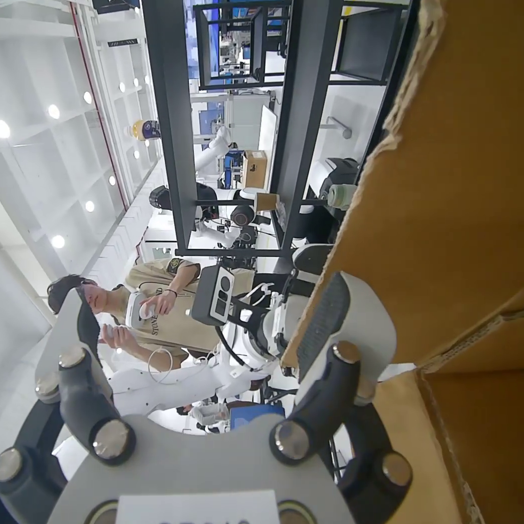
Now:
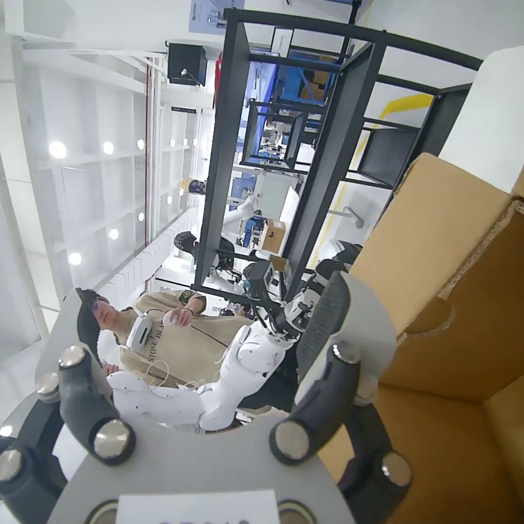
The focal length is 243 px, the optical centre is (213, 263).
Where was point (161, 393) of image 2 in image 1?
[170, 379]
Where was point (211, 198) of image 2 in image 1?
[170, 142]
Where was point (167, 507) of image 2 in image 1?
on the gripper
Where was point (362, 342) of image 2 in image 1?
on the gripper
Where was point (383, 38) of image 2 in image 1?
out of view
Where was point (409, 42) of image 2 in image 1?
out of view
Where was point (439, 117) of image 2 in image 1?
out of view
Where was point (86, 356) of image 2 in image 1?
on the gripper
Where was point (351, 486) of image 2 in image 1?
on the gripper
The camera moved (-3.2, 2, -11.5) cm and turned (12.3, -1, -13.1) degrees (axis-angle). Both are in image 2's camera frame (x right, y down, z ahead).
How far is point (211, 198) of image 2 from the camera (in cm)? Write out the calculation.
Same point in image 1: (170, 142)
Lens distortion: small
Without the rotation = (170, 142) rotated by (-12.3, 1, 13.1) degrees = (198, 196)
Disparity in x = 198 - 211 = -13 px
Pixels from centre = 198 - 213 = -15 px
Depth = (focal length * move right - pixels from centre * move ahead) / disparity = (243 * (-3.2) - (-15) * (-11.5)) / (-13) = (-777.6 - 172.5) / (-13) = -950.1 / (-13) = 73.1 cm
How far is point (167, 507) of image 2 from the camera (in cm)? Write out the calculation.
Same point in image 1: it moves with the camera, so can't triangulate
Depth by eye ~ 4.5 cm
